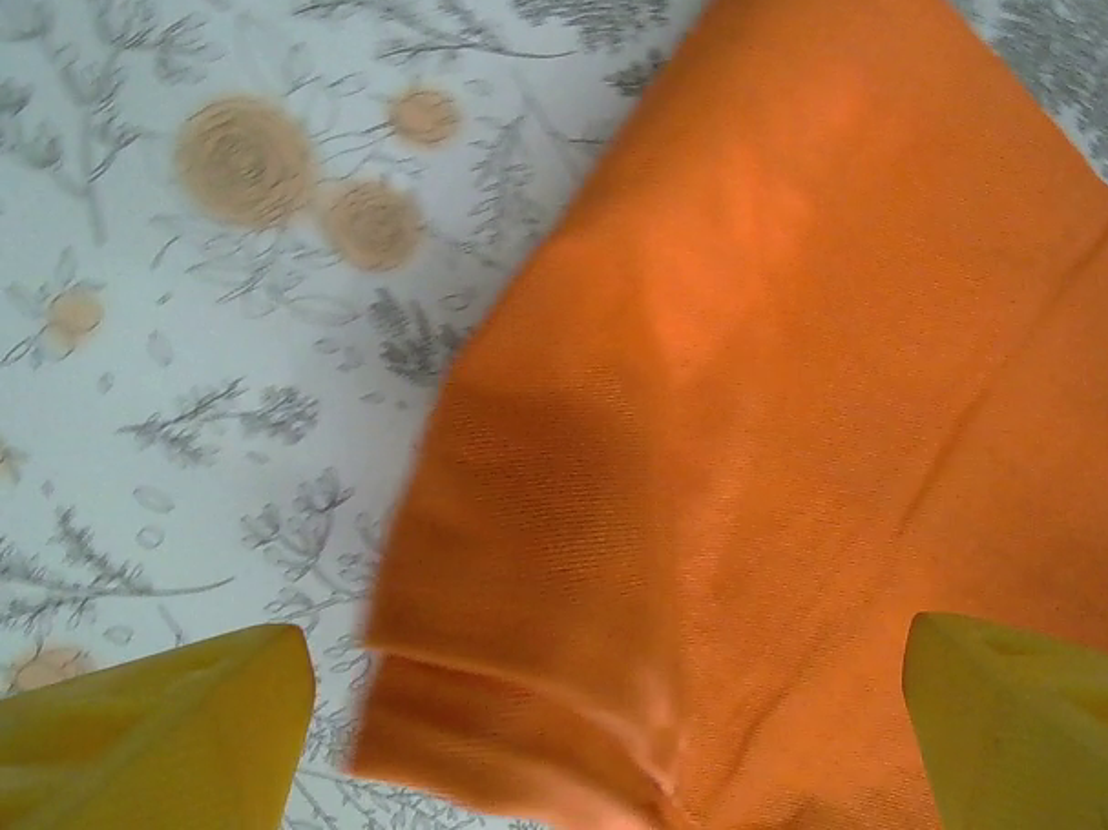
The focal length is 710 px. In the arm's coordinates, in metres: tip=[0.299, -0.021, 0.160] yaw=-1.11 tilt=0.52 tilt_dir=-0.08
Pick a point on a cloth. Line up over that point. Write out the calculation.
Cloth: pixel (822, 382)
Where the gripper would land: (513, 542)
Error right in the image: about 0.111 m
Error up in the image: about 0.035 m
Image right, in the arm's axes = (cos(yaw), sin(yaw)) = (cos(-1.11), sin(-1.11)) = (0.445, -0.896)
Image up, in the arm's axes = (-sin(yaw), cos(yaw)) = (0.896, 0.445)
Move = error right * image right + error up * image up = 0.111 * (0.445, -0.896) + 0.035 * (0.896, 0.445) = (0.081, -0.084) m
New position = tip + move = (0.299, -0.021) + (0.081, -0.084) = (0.380, -0.105) m
Distance to move = sqrt(0.081^2 + (-0.084)^2) = 0.117 m
Already lined up (within 0.02 m)? 0.117 >= 0.02, so no
